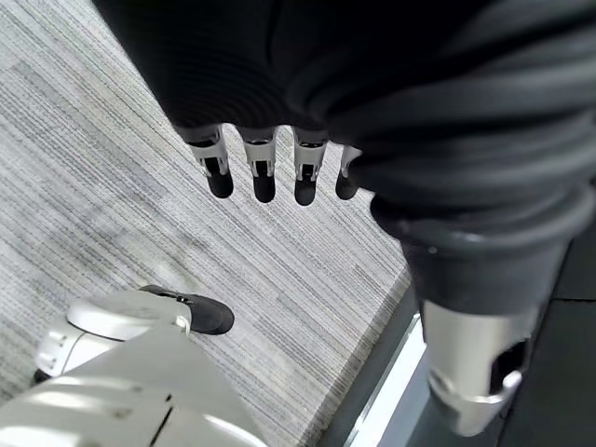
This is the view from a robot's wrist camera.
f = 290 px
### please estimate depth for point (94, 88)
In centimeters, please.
Estimated at 55.9 cm.

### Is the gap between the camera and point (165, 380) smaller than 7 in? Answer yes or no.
Yes.

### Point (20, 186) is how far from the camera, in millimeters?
499 mm or so.

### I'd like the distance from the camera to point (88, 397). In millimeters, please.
Maybe 91 mm.

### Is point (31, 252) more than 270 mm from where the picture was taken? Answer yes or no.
Yes.

